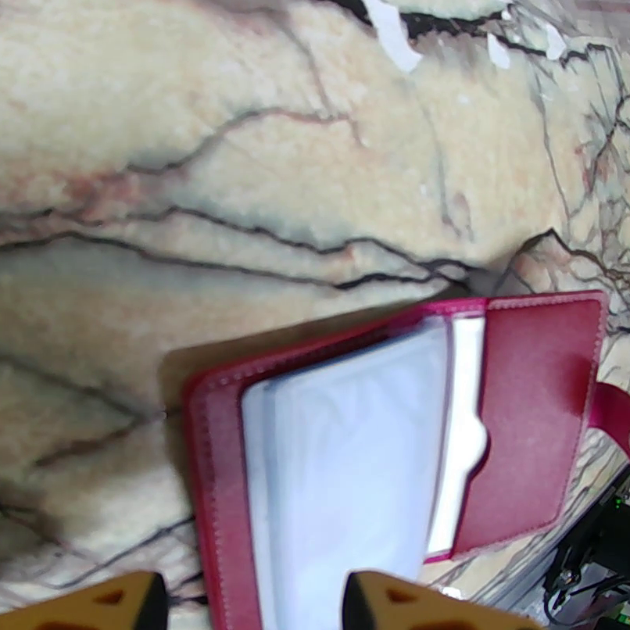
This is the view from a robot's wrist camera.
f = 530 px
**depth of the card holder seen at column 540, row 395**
163 millimetres

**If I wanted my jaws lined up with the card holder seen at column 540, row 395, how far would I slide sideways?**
109 millimetres to the right

